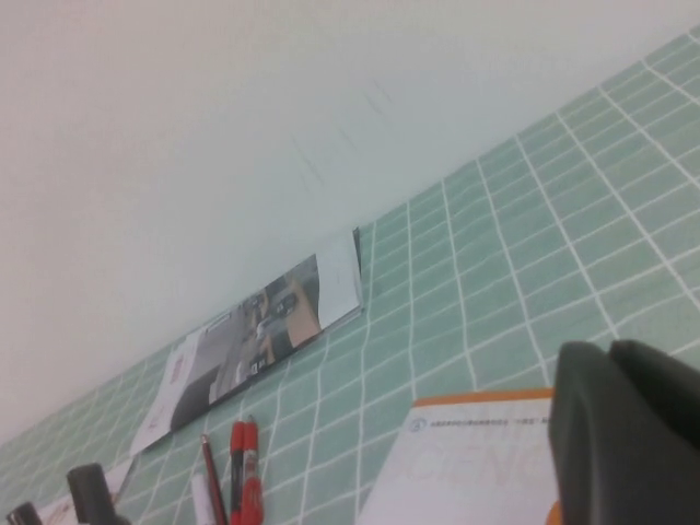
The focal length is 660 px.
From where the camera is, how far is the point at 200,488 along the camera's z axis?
54.8 cm

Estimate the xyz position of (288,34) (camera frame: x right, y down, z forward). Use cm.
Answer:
(-5.7, -25.2, 70.9)

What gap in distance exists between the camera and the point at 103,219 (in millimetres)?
836

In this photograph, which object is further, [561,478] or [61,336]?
[61,336]

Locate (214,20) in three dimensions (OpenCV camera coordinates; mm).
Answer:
(-134, -265, 705)

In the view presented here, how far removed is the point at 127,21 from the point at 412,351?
47.3cm

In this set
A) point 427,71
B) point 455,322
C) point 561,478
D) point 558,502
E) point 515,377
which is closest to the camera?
point 561,478

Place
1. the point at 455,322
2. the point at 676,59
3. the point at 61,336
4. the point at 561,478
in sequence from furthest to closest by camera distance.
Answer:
the point at 61,336
the point at 676,59
the point at 455,322
the point at 561,478

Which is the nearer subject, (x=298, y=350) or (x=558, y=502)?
(x=558, y=502)

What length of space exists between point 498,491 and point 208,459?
12.71 inches

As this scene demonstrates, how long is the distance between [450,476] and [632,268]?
0.19 m

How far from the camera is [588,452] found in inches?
3.83

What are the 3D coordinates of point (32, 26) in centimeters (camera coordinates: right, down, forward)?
(-33.4, -26.3, 71.9)

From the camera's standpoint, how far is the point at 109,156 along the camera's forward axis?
0.79 metres

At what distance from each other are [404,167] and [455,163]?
2.34 inches

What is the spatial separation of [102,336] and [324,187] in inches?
15.45

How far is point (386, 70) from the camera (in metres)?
0.72

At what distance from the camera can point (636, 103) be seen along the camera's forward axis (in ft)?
2.04

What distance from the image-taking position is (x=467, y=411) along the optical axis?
0.41 m

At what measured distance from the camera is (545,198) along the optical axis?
1.934 ft

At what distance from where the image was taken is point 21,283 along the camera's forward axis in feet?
2.94

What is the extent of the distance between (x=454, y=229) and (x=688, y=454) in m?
0.59

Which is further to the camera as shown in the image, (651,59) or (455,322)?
(651,59)
